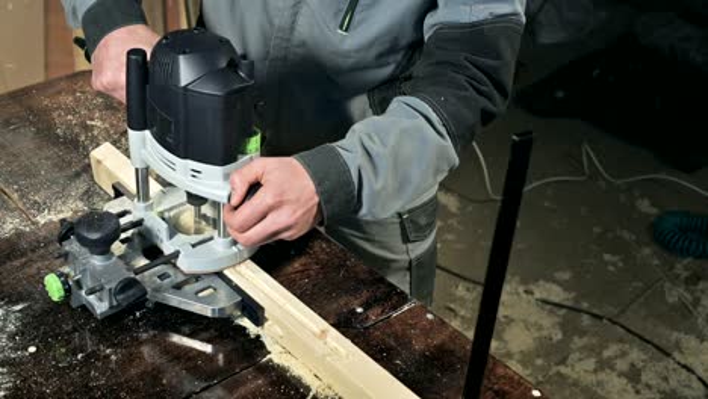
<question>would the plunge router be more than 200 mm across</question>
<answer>no</answer>
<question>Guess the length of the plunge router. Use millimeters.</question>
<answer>about 270 mm</answer>
